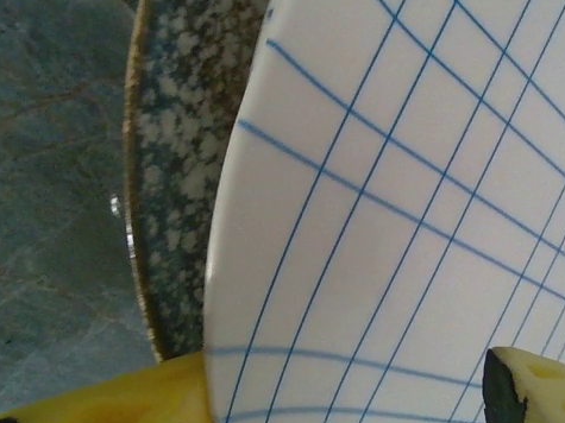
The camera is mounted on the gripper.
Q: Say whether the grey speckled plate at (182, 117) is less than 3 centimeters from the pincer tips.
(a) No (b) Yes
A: a
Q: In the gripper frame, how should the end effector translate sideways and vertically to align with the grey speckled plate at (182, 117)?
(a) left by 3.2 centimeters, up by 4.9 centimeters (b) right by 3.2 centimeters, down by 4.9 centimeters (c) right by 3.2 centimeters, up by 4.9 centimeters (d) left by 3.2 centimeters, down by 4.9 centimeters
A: a
